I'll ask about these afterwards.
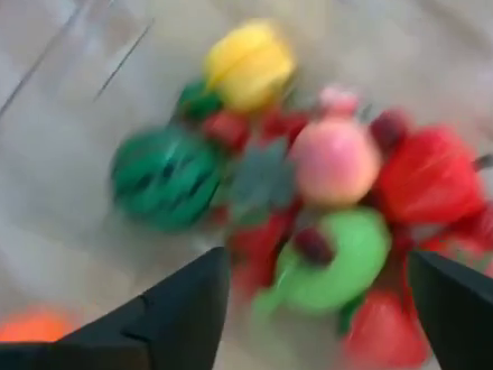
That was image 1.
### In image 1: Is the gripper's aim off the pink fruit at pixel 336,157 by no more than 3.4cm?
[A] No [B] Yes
[B] Yes

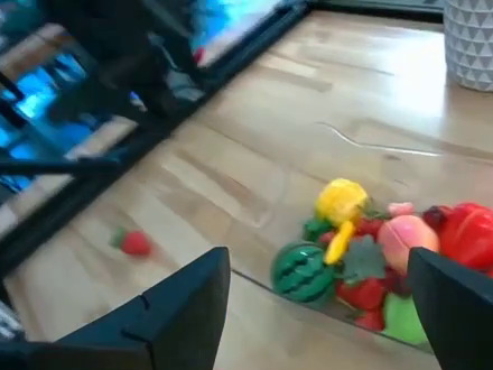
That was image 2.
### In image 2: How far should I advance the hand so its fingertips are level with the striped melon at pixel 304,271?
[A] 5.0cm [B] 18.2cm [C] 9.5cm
[B] 18.2cm

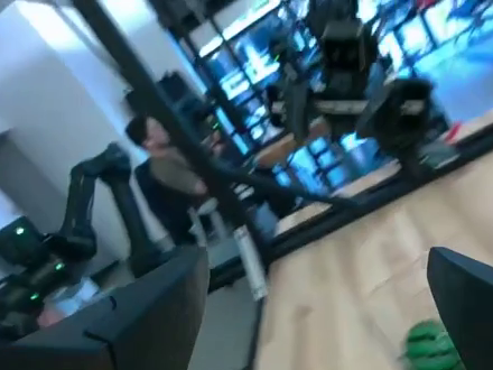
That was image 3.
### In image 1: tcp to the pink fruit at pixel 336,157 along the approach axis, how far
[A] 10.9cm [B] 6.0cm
[A] 10.9cm

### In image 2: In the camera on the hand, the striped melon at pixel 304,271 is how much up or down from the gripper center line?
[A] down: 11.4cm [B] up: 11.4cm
[A] down: 11.4cm

